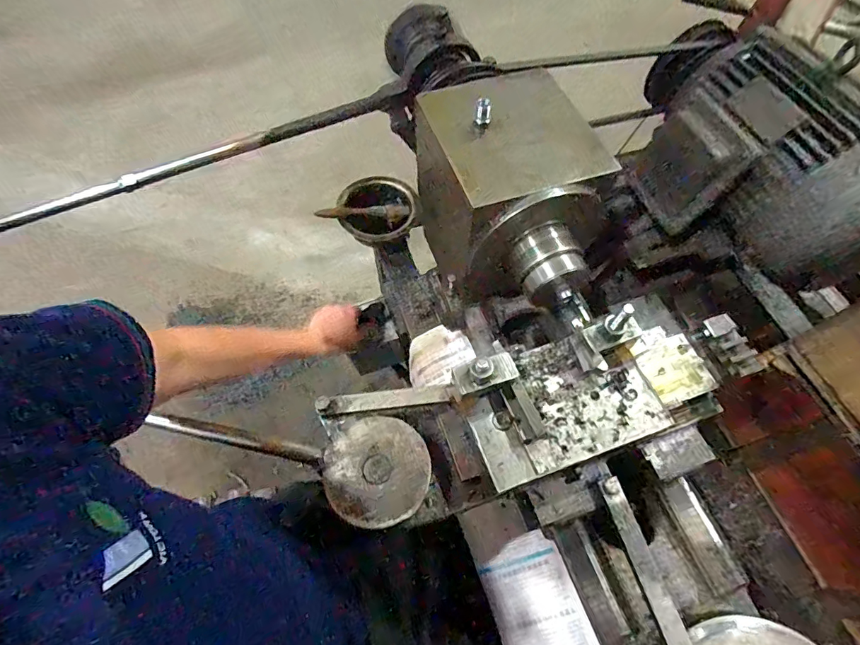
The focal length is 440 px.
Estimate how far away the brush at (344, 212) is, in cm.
70.1
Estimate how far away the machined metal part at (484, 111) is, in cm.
41.5
